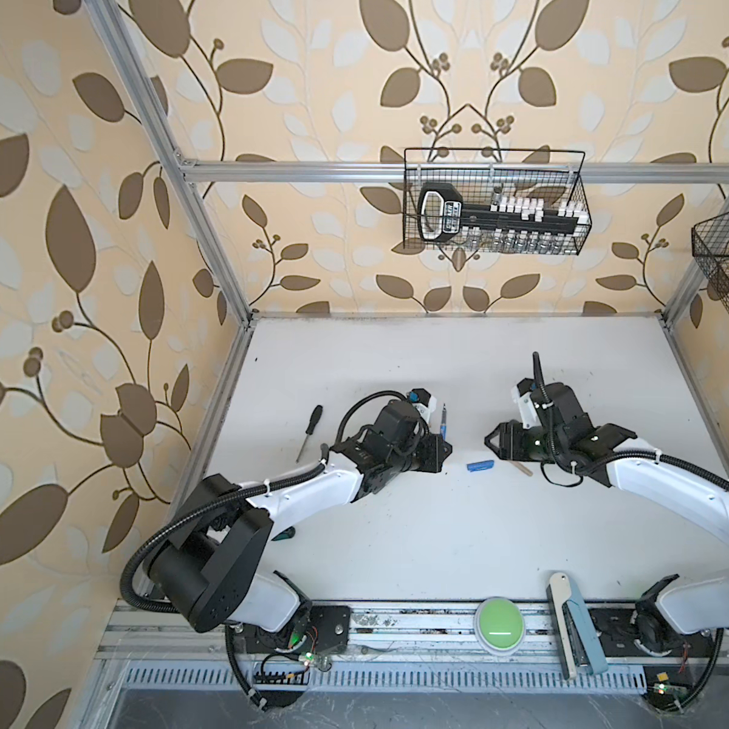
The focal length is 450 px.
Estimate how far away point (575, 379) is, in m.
1.086
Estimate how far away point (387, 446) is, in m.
0.680
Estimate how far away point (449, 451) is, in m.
0.859
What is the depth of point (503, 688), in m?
0.704
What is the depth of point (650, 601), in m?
0.656
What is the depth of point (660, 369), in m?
1.111
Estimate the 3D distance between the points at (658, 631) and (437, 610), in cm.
34.8
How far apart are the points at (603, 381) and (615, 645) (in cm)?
55.8
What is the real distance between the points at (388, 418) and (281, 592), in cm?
27.6
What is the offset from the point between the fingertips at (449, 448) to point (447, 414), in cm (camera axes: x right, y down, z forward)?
-0.4, -6.6, 0.1
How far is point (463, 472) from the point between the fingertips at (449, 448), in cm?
9.6
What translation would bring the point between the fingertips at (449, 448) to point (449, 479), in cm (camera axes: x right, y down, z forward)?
0.3, 7.6, 5.9
